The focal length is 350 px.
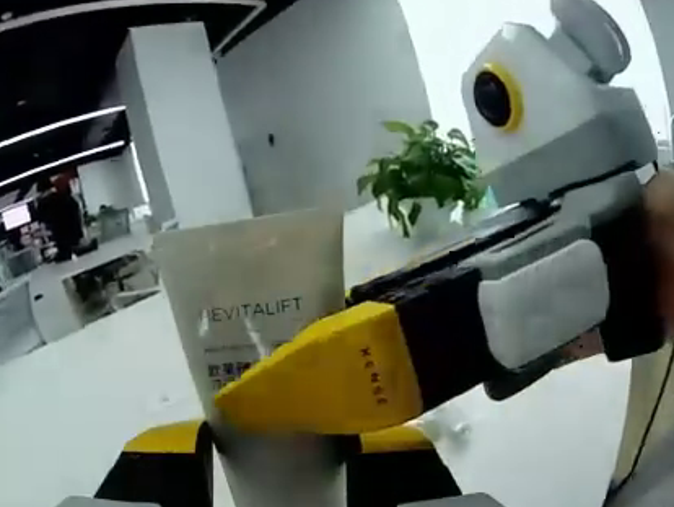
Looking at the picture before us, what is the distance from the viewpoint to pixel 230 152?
299.6 centimetres

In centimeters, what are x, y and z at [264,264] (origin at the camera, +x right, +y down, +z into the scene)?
(-2.0, 0.3, 9.4)

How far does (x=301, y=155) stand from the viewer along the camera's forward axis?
3.358m

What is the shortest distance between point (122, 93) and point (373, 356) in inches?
147.86

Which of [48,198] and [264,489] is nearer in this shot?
[264,489]

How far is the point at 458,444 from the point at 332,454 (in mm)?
303

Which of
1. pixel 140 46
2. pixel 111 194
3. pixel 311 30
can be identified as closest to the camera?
pixel 140 46

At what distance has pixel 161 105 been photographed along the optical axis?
8.185 feet

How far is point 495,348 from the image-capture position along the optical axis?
0.076 meters

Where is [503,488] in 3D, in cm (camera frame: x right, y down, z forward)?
(17.8, 22.3, 25.3)

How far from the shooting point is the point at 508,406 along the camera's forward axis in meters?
0.356

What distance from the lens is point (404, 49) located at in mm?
2271

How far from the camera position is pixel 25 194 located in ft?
11.751

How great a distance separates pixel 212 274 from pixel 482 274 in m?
0.072

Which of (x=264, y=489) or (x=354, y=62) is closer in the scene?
(x=264, y=489)

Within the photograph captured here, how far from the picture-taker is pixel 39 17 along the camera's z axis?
1.328 m

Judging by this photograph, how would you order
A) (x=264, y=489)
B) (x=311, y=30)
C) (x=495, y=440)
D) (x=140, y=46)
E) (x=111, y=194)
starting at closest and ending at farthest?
(x=264, y=489) < (x=495, y=440) < (x=140, y=46) < (x=311, y=30) < (x=111, y=194)

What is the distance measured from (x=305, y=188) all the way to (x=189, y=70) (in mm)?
1648

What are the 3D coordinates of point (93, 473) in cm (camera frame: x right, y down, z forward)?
(-31.7, 30.6, 31.0)

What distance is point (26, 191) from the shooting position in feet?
11.820

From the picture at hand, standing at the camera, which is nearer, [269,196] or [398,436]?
[398,436]

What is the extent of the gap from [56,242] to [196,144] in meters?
2.167

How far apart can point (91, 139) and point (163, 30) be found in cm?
307.3
